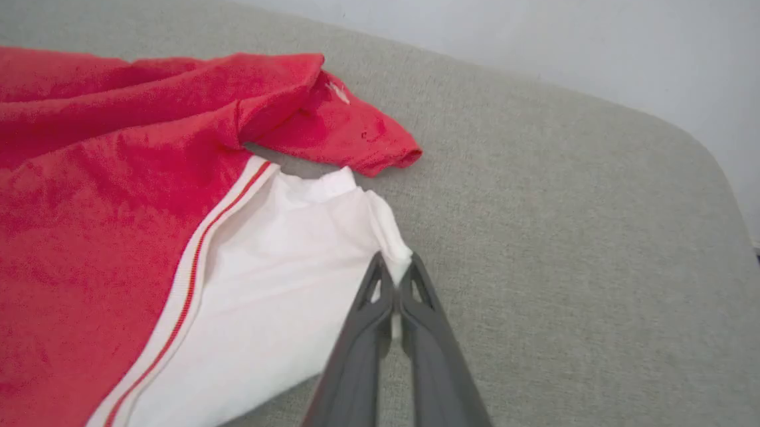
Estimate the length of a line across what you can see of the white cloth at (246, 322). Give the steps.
Actual size ≈ 7.0 cm
Opposite edges: (203, 286), (309, 376)
Apparent size = √((309 − 203)² + (376 − 286)²) = 139 px
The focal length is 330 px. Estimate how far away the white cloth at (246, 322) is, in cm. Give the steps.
Distance from the camera = focal length × actual size / apparent size = 330 × 7.0 / 139 = 16.6 cm
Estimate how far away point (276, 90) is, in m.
0.21
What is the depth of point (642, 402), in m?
0.19
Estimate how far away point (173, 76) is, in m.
0.18
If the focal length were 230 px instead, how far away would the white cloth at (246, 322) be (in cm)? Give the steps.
Distance from the camera = focal length × actual size / apparent size = 230 × 7.0 / 139 = 11.6 cm
